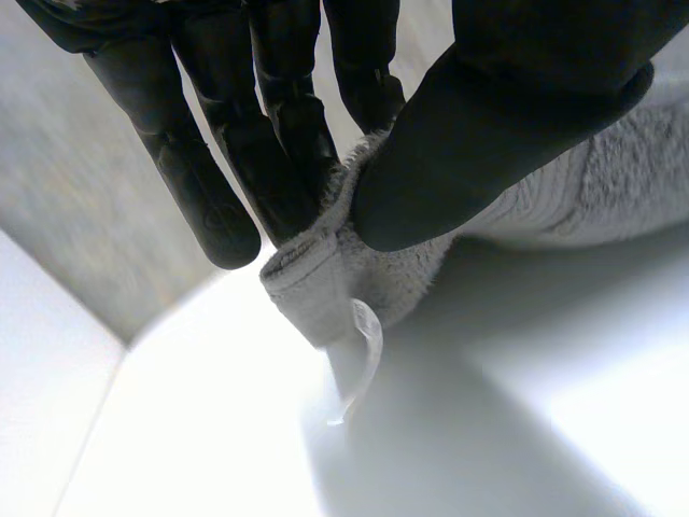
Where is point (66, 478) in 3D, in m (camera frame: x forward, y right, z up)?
(0.366, -0.244, -0.190)

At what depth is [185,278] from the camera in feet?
2.074

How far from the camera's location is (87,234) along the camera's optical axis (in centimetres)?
57.8

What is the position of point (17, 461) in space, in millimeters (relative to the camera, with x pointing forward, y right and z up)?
(341, -267, -162)

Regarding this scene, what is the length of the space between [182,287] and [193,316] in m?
0.110

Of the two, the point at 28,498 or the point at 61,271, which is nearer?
the point at 28,498

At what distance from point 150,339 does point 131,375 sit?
8.6cm

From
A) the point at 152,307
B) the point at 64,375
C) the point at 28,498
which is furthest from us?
the point at 152,307

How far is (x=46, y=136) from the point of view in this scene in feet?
1.755

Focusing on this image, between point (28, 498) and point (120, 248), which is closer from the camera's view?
point (28, 498)

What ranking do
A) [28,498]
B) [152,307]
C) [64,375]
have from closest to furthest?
1. [28,498]
2. [64,375]
3. [152,307]

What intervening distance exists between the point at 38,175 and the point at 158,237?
0.164 meters

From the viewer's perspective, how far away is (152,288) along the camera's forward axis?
2.039ft

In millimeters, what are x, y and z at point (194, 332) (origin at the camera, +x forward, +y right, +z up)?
(479, -172, -80)

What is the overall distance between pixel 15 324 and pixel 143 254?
187 millimetres

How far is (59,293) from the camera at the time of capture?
1.839 feet

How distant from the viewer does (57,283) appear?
572mm

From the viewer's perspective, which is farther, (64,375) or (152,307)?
(152,307)

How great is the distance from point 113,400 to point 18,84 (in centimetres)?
40.0

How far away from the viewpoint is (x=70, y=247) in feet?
1.889

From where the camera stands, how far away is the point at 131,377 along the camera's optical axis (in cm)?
49.1

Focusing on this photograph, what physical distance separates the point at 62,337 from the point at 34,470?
191mm

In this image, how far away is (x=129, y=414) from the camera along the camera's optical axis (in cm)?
39.7
